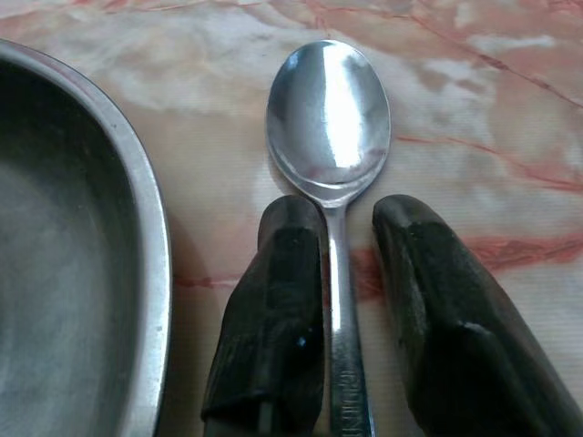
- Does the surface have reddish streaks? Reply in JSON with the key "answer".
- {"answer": "yes"}
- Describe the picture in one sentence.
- A shiny metal spoon lies between two black gripper fingers on a pinkish marble-patterned surface, with part of a round metal dish at the left.
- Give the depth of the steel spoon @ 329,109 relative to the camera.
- 115 millimeters
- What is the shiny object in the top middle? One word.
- Spoon
